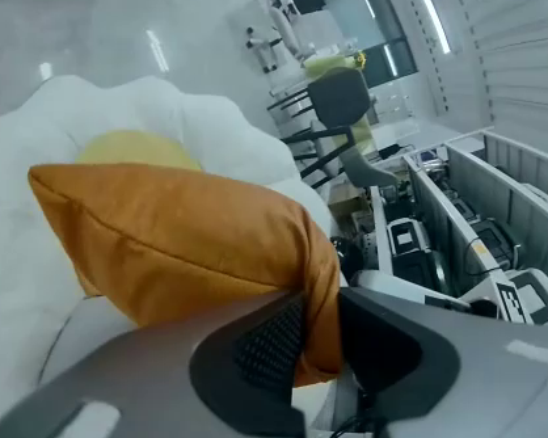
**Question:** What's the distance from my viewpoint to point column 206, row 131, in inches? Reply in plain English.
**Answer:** The depth of point column 206, row 131 is 20 inches.

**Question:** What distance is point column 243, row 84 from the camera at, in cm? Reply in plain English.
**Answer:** Along the camera's viewing axis, point column 243, row 84 is 128 centimetres out.

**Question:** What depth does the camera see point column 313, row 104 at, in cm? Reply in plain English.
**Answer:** Looking through the camera, point column 313, row 104 is about 130 centimetres away.

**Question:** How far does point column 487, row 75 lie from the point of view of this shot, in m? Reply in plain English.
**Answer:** From the lens, point column 487, row 75 is about 1.34 metres away.

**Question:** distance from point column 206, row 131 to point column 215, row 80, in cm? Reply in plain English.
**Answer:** Measured point to point, point column 206, row 131 and point column 215, row 80 are 80 centimetres apart.

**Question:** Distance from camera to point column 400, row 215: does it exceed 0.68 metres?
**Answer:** Yes

